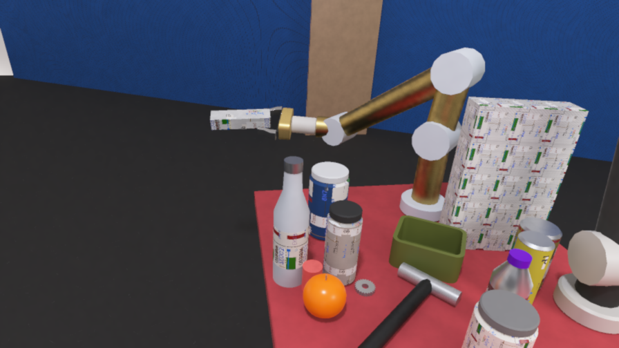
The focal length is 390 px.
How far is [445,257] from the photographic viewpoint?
69.4 centimetres

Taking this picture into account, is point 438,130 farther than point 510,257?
Yes

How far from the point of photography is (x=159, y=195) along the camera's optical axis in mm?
2263

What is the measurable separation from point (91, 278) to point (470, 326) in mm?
1588

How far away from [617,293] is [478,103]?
0.372 meters

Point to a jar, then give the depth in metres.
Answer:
(343,240), 0.642 metres

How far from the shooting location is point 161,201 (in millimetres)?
2209

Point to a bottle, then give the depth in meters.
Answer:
(291,227), 0.626 meters

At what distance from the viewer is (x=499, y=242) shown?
80.0 cm

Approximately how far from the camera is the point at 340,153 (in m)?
2.971

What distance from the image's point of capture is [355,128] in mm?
1064

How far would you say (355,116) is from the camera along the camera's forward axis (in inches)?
40.91

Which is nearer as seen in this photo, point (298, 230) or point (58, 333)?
point (298, 230)

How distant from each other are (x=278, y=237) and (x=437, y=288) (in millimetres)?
287

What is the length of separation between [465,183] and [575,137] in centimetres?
20.3

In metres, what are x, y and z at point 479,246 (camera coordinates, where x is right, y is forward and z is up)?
(0.351, 0.805, -0.149)

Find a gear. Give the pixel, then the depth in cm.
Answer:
(363, 291), 67.2 cm

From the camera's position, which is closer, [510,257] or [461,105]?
[510,257]

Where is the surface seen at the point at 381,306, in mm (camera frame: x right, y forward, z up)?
(121, 653, -222)

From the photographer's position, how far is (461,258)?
0.689 meters
